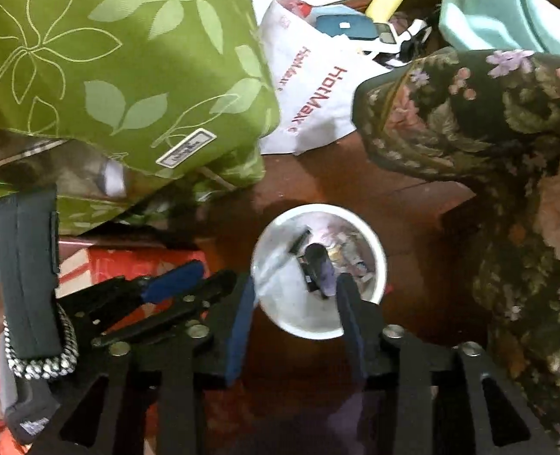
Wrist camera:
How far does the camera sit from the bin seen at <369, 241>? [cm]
32.3 centimeters.
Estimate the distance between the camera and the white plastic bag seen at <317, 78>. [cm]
38.0 centimeters.
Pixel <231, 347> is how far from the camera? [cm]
7.6 centimeters.
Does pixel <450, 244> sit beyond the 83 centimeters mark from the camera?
Nope.
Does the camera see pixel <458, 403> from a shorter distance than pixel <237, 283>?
Yep.
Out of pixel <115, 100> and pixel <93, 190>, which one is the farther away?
Pixel <93, 190>.
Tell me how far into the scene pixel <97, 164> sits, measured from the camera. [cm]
24.9 centimeters.
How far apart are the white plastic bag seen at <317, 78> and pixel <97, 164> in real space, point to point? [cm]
34.7 centimeters.
